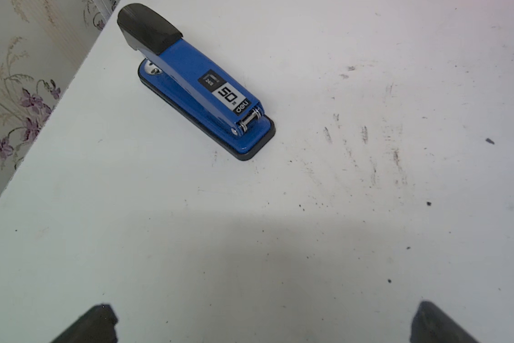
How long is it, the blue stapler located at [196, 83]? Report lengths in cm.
~14.5 centimeters.
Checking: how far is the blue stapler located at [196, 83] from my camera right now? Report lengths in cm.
~20.5 centimeters.
